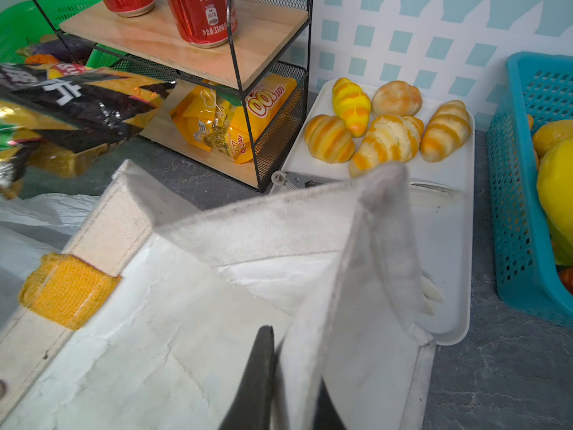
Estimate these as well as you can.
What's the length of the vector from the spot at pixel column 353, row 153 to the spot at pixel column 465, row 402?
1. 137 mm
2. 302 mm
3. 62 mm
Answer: 2
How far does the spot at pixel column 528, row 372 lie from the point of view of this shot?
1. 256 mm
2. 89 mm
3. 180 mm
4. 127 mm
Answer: 1
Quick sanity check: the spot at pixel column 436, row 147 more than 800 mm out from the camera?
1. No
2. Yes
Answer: 1
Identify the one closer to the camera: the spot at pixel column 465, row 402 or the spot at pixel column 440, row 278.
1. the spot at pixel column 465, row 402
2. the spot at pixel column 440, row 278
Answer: 1
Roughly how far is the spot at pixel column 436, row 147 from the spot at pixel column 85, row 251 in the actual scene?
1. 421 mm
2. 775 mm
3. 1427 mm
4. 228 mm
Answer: 1
